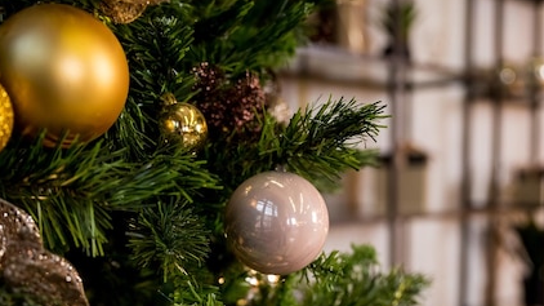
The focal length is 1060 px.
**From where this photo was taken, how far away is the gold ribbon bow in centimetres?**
Its depth is about 64.4 cm.

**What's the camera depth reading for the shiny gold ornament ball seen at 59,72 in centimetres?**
It's about 64.5 cm away.

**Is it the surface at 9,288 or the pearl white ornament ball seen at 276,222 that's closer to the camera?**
Pretty sure it's the surface at 9,288.

